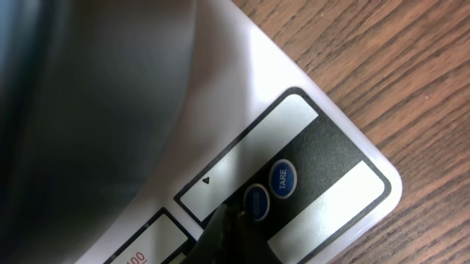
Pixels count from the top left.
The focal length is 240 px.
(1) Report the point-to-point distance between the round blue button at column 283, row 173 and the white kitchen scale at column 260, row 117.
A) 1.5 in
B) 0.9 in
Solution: B
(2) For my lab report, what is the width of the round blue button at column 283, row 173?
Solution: 0.4 in.
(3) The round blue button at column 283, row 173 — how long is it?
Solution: 0.6 in.
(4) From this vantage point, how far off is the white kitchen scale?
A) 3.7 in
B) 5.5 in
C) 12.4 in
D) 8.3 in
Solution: A
